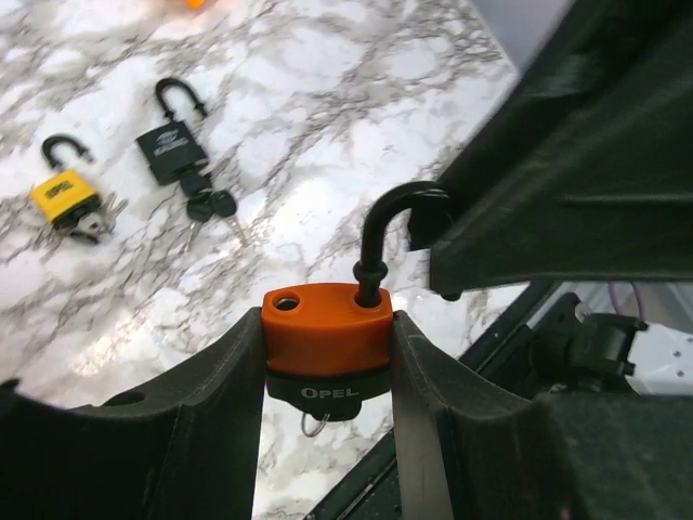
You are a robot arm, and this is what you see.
As far as I can tell, the spot at (112, 93) is seventeen inches from the camera.
The difference in camera distance, the spot at (306, 430) minus the spot at (468, 494), is fifteen inches.
The camera sees the spot at (249, 430) at a depth of four inches.
Seen from the camera, the spot at (203, 268) lies at a depth of seventeen inches.
From the spot at (112, 93) to the spot at (306, 430) it is sixteen inches.
Relative to the spot at (229, 456), the spot at (360, 190) is further back by sixteen inches.
Measured in 3D, the distance from the spot at (249, 430) to the spot at (203, 268) is fourteen inches.
The estimated distance from the spot at (360, 190) to the spot at (468, 494) is eighteen inches.
